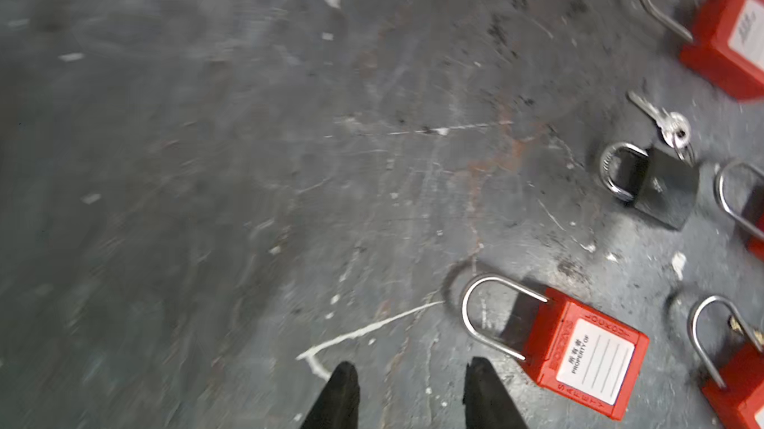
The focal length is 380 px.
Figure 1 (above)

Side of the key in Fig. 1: right.
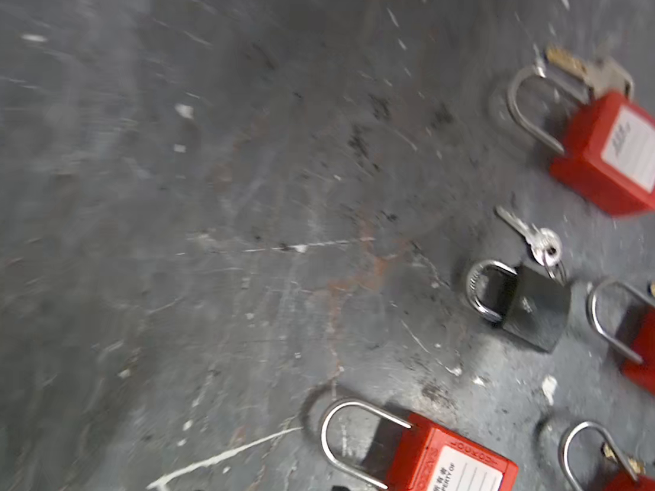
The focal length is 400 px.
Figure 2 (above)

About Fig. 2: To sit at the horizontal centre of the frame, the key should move left.
